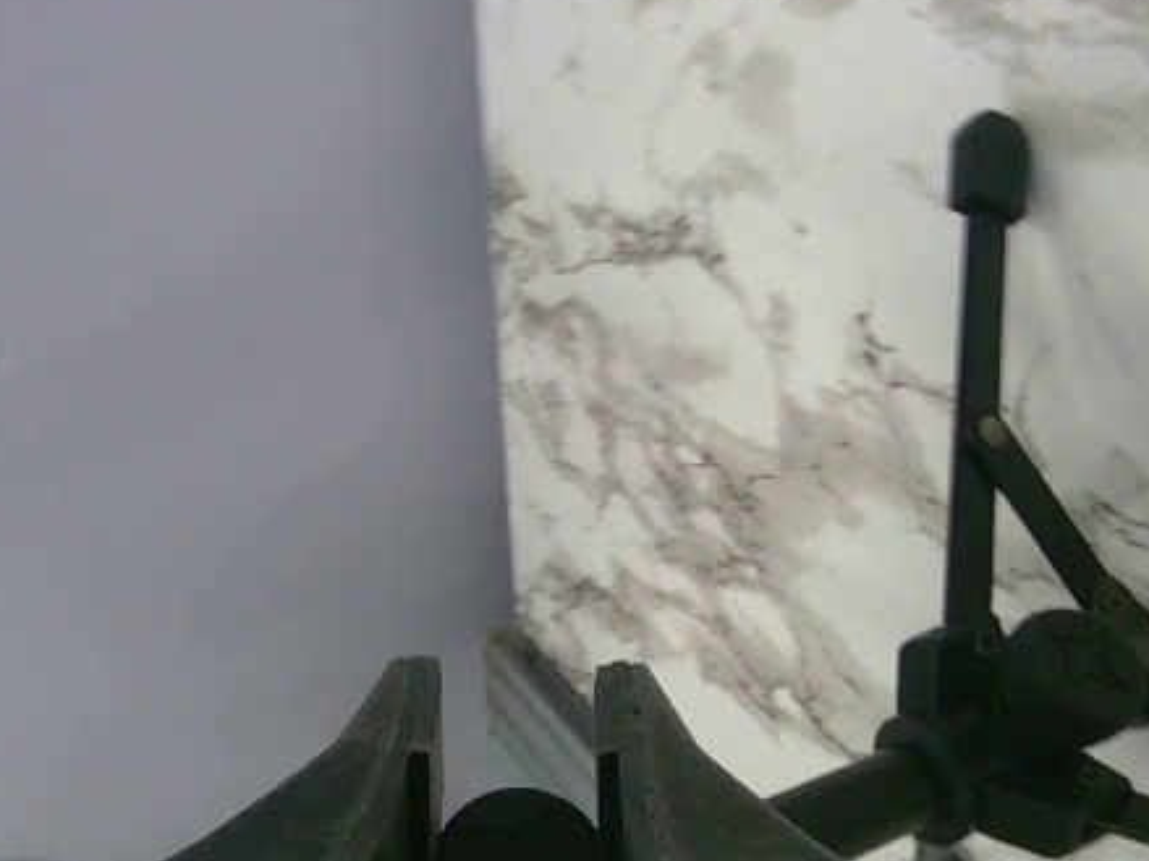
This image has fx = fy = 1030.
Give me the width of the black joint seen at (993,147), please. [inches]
0.6 in
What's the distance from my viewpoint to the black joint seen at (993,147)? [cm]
20.3 cm
